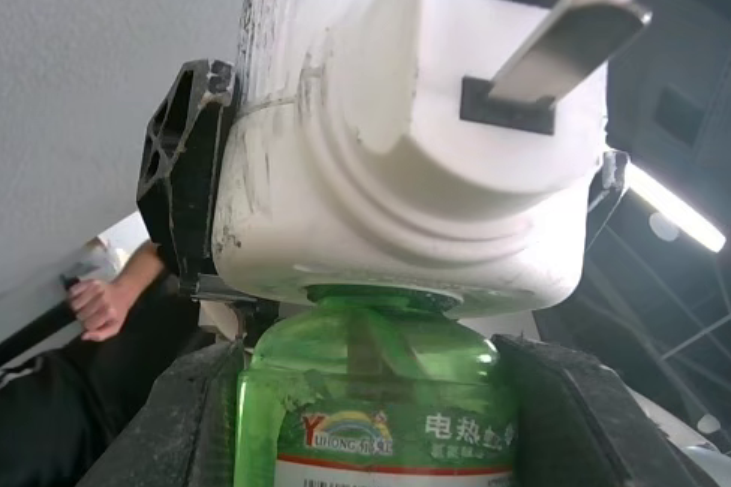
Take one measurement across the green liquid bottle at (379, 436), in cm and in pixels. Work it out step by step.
Actual size ~ 4.0 cm
Edges: (239, 429), (514, 444)
Size in pixels = sqrt((514 - 239)**2 + (444 - 429)**2) = 275 px
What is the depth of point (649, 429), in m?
0.07
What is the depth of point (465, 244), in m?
0.07
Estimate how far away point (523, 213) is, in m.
0.07
